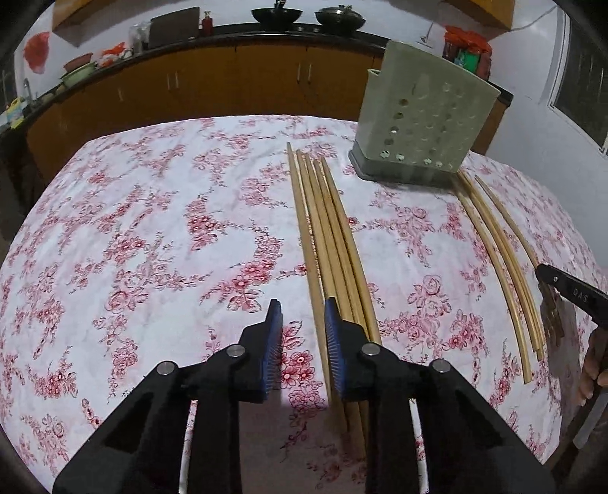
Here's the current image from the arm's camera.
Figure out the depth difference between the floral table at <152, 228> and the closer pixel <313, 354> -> 4.1 centimetres
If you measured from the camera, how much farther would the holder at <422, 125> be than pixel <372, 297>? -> 3.3 centimetres
